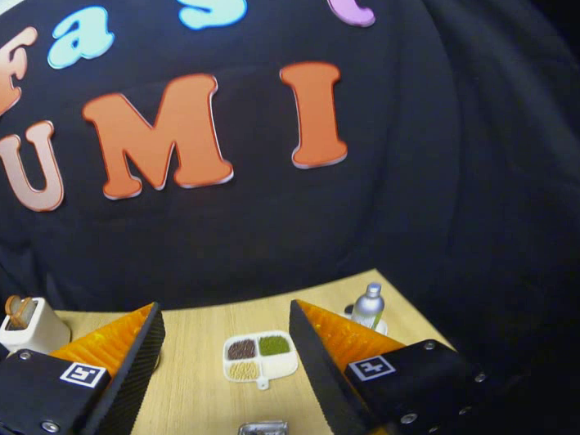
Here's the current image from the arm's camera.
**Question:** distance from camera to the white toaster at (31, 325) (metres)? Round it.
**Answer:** That's 0.34 m.

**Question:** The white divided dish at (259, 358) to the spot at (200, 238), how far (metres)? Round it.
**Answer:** Close to 0.38 m.

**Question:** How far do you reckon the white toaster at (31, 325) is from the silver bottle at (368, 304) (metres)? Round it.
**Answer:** My estimate is 0.71 m.

